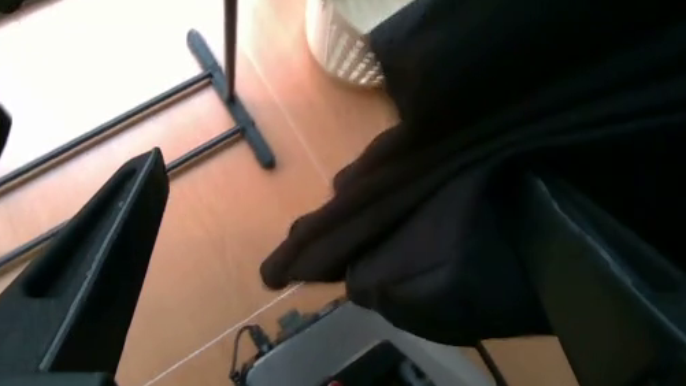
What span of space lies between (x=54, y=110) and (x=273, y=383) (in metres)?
0.804

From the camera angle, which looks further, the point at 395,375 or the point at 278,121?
the point at 278,121

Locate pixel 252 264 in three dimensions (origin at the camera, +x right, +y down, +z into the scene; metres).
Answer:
(-0.222, 0.174, 1.077)

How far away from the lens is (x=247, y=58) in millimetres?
1152

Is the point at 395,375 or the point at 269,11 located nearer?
the point at 395,375

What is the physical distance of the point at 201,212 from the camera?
106.9 cm

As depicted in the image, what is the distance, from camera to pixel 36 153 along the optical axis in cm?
97.3

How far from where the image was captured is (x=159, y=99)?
1.060 m

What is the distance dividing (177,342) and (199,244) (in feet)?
0.761

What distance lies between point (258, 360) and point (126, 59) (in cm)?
79.0

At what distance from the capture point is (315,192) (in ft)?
3.804

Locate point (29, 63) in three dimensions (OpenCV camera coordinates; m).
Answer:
(-0.751, -0.310, 0.987)

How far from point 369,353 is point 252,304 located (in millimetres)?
343

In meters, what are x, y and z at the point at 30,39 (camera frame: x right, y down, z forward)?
(-0.754, -0.373, 0.994)

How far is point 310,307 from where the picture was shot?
43.17 inches

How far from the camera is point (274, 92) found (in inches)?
45.81

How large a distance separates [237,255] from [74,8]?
29.04 inches

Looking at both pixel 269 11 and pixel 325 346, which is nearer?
pixel 325 346

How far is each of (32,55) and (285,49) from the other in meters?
0.624

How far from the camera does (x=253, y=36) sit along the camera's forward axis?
1166 mm

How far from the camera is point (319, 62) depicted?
1166 mm
